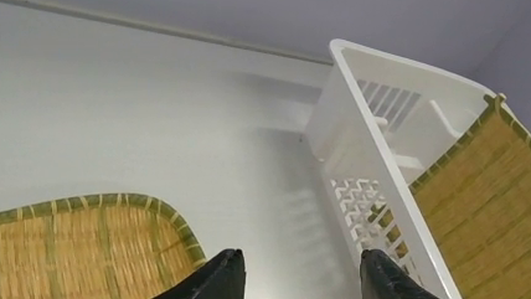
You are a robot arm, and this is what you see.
Looking at the image, does the white slotted plastic dish rack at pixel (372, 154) sit to the right of the end effector?
yes
How deep is the white slotted plastic dish rack relative to the fingertips, in the gripper's pointing direction in mm?
about 270 millimetres
